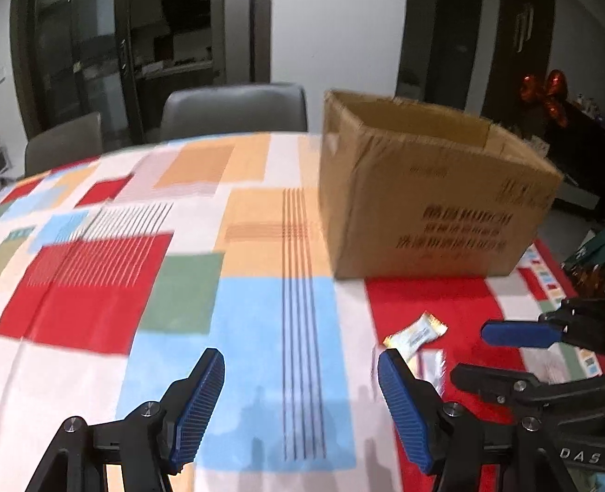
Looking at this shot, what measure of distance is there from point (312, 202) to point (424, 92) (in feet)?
11.367

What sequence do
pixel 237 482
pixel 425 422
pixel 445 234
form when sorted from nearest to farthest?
pixel 425 422
pixel 237 482
pixel 445 234

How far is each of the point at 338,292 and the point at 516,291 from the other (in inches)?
9.03

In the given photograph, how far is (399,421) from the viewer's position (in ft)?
0.267

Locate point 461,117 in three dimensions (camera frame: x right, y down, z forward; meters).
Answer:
(0.199, -0.169, 0.297)

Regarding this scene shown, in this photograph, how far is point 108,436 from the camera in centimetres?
5.7

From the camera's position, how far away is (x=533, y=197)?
207 mm

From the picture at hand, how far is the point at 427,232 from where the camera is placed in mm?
235

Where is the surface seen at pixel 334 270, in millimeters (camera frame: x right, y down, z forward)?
(30, 23, 267)

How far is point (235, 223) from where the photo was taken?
344mm

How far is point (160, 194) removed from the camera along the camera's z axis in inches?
15.91

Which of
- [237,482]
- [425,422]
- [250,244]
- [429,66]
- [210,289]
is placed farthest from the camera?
[429,66]

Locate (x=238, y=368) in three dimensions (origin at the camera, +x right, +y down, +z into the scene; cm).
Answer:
(-5.0, 9.4, 20.3)

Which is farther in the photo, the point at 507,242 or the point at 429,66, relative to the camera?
the point at 429,66

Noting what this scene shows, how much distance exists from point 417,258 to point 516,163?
13.3 centimetres

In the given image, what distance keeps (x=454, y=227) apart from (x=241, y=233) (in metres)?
0.230

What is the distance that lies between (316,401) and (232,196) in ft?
0.976

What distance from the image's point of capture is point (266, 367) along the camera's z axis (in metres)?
0.205

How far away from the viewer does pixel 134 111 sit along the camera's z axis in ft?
4.104

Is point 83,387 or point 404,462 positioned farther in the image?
point 83,387

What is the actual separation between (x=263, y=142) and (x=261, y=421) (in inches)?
20.43

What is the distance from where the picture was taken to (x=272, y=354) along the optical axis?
0.704 feet
